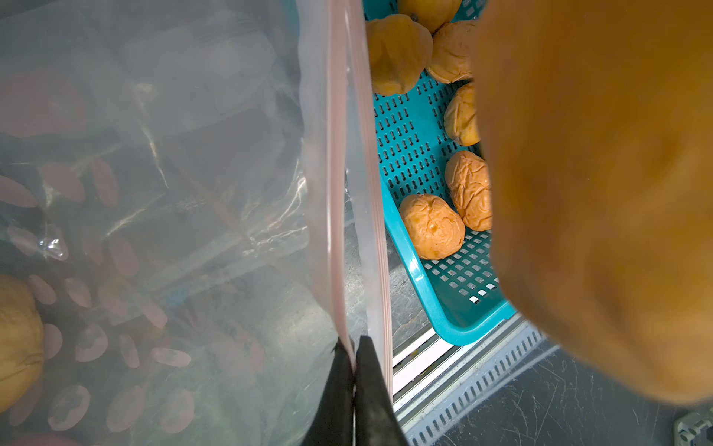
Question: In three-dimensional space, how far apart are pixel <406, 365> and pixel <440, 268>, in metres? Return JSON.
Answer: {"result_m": 0.129}

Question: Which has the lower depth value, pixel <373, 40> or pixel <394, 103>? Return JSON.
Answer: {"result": "pixel <373, 40>"}

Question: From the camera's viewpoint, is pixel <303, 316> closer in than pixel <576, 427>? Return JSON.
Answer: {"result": true}

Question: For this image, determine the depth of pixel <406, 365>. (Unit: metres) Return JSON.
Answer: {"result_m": 0.311}

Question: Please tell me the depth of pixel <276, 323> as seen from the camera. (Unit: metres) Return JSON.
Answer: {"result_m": 0.272}

